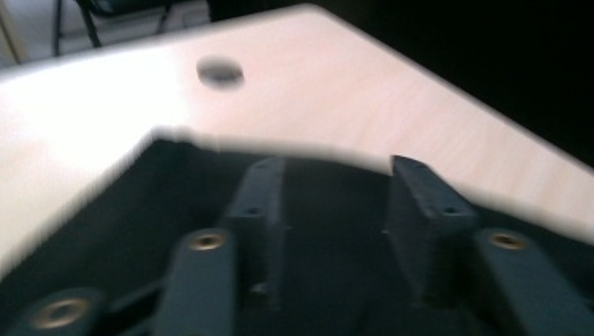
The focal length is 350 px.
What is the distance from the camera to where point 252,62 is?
40.7cm

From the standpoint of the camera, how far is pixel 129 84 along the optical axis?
1.103 feet

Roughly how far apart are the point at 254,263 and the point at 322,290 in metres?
0.172

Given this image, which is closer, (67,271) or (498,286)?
(498,286)

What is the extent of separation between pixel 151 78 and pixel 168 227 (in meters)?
0.181

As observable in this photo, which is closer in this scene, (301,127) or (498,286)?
(498,286)

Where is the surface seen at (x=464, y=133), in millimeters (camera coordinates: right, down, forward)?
(197, -40, 398)

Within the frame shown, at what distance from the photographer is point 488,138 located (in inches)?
15.83

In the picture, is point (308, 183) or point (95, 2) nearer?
point (308, 183)

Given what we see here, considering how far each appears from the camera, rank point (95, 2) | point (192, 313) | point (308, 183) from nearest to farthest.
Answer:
point (192, 313)
point (308, 183)
point (95, 2)

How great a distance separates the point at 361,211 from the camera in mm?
280

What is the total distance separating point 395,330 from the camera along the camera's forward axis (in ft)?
0.692

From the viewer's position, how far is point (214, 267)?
6.2 centimetres

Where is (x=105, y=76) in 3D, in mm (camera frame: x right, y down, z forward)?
(-187, -89, 338)

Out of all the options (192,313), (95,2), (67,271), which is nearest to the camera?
(192,313)

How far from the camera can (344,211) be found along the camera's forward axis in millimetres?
279

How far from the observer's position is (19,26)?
47.44 inches

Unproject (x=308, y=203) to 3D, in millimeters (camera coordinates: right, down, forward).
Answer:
(9, 29, 277)

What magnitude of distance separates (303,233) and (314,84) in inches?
8.15

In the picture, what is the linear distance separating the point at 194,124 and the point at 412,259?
0.270 m

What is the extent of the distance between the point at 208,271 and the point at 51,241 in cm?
21.0

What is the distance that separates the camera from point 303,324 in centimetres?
21.5
